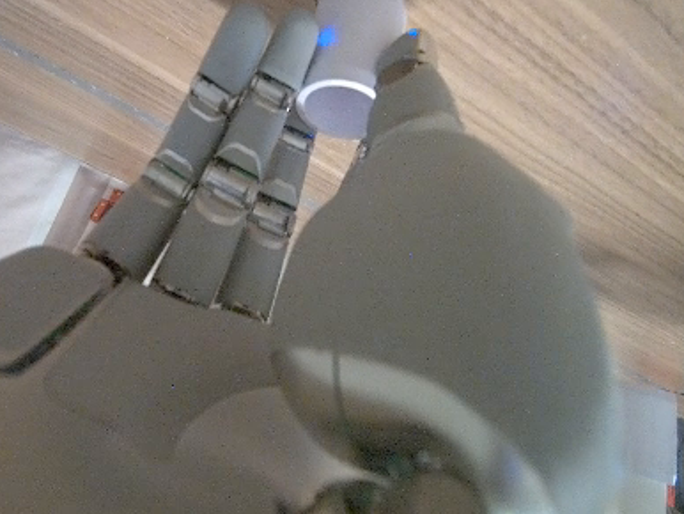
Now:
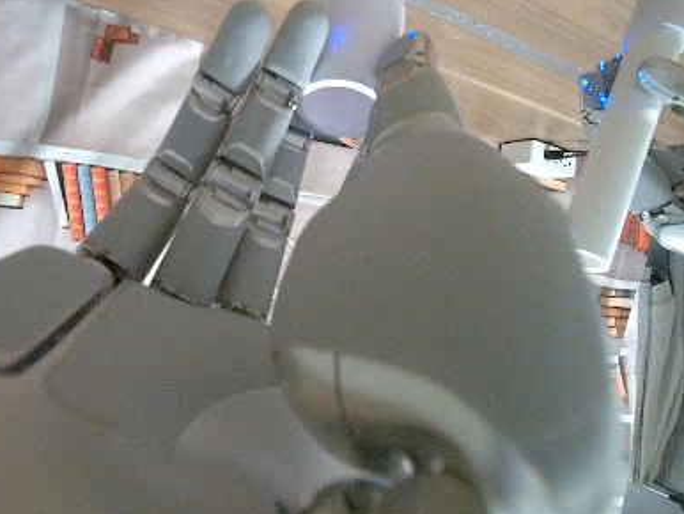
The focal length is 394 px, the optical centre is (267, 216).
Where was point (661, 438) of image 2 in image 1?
out of view
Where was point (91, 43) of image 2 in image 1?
[94, 205]
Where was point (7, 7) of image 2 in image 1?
[22, 161]
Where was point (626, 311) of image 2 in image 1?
out of view
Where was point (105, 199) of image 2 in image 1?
hidden
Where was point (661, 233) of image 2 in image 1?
out of view
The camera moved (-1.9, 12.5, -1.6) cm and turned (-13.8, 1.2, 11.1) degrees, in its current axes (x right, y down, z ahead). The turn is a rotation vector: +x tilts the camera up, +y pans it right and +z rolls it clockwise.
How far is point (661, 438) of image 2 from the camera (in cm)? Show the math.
Same point in image 1: out of view, so can't triangulate
Depth by eye ≈ 143.7 cm
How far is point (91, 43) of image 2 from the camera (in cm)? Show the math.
Same point in image 1: (94, 205)
Lens distortion: small, but non-square pixels can throw off triangulation
Depth by eye ≈ 54.6 cm
